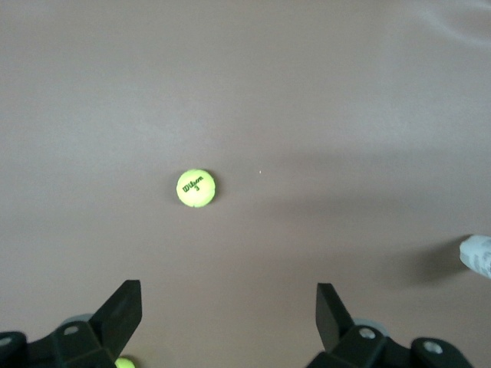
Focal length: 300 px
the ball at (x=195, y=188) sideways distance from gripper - left 81 millimetres
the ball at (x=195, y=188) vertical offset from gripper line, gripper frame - up 30 millimetres
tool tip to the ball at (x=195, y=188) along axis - 354 millimetres
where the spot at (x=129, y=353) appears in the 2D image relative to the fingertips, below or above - below
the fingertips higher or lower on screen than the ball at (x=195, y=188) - lower
